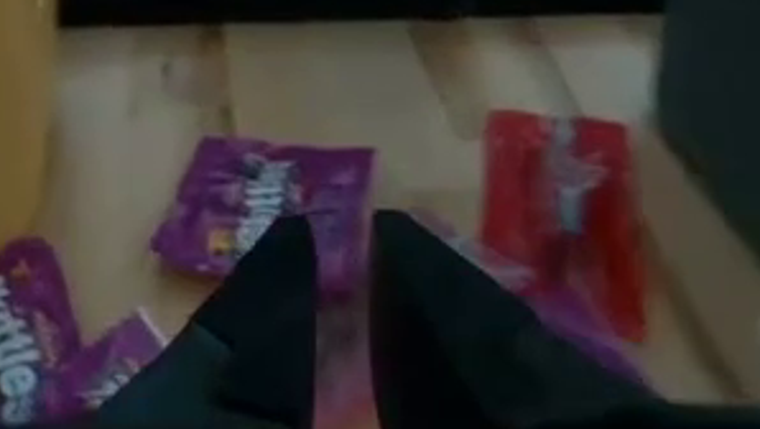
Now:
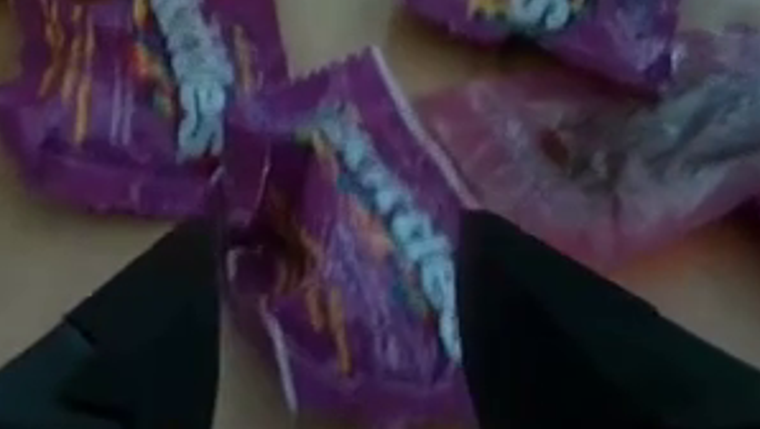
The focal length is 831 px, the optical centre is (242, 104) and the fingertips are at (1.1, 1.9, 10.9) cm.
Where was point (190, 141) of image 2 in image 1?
[13, 418]
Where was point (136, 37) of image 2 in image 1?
out of view
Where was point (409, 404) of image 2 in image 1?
out of view
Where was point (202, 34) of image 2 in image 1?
[10, 327]
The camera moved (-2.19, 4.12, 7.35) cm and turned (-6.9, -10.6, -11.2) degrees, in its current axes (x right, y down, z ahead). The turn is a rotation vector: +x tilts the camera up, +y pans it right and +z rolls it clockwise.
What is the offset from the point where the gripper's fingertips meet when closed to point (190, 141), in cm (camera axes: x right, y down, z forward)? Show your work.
Match in image 1: (13, 418)
Lens distortion: small
With the camera's turn undone = (13, 418) rotated by (6.9, 10.6, 11.2) degrees = (134, 267)
Shift in y = 267 − 141 = 126 px
Pixels from centre = 267 − 104 = 163 px
Depth = (focal length × move down − pixels from centre × move ahead) / shift = (831 × 4.12 − 163 × 7.35) / 126 = (3423.72 − 1198.05) / 126 = 2225.67 / 126 = 17.7 cm
Right of the camera = (x − centre x) × depth / focal length = (190 − 242) × 17.7 / 831 = -1.1 cm
Down from the camera = (y − centre y) × depth / focal length = (141 − 104) × 17.7 / 831 = 0.8 cm
From the fingertips = (right, down, depth) − fingertips = (-1.1, 0.8, 17.7) − (1.1, 1.9, 10.9) = (-2.2, -1.1, 6.8) cm
Would the fingertips close on that exact spot? no
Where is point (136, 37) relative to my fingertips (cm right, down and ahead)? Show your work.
Match in image 1: out of view, so can't triangulate
Depth by eye ≈ 18.5 cm
Right of the camera = (x − centre x) × depth / focal length = (136 − 242) × 18.5 / 831 = -2.4 cm
Down from the camera = (y − centre y) × depth / focal length = (37 − 104) × 18.5 / 831 = -1.5 cm
From the fingertips = (right, down, depth) − fingertips = (-2.4, -1.5, 18.5) − (1.1, 1.9, 10.9) = (-3.5, -3.4, 7.6) cm
Would the fingertips close on that exact spot? no
